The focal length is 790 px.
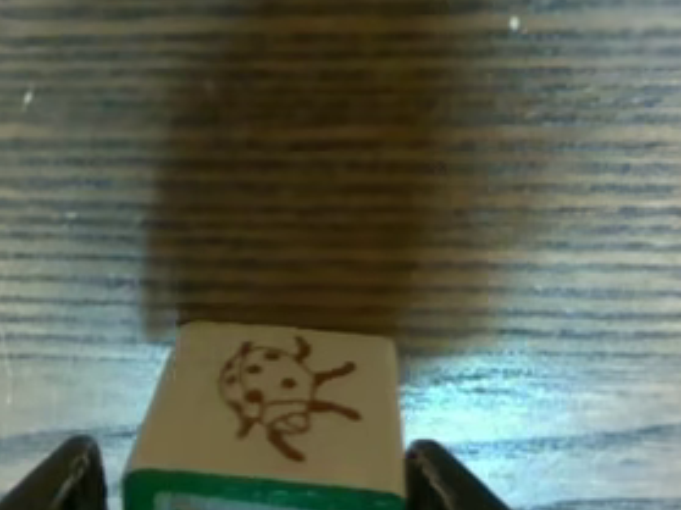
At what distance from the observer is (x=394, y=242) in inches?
4.10

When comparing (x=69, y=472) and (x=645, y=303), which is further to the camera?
(x=645, y=303)

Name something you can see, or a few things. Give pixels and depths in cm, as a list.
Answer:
- ladybug block (267, 396): 9.5 cm

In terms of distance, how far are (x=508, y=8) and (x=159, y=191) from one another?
4.8 cm

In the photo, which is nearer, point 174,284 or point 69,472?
point 69,472

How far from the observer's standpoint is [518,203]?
10.2 centimetres

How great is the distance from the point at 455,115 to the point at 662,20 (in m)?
0.025

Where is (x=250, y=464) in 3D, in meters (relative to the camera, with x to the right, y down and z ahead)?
(-0.010, 0.022, 0.084)

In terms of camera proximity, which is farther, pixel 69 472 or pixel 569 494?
pixel 569 494

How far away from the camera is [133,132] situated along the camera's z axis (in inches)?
3.86

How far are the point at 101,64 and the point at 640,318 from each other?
3.00 inches

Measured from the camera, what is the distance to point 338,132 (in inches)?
3.86

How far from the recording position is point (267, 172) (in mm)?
100

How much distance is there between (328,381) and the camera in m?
0.100

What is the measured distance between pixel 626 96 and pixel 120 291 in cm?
6.9

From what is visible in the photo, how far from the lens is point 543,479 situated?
119mm

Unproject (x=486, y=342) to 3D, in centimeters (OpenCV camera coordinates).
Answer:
(1.9, 1.2, 11.0)

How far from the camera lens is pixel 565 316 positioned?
0.355 ft
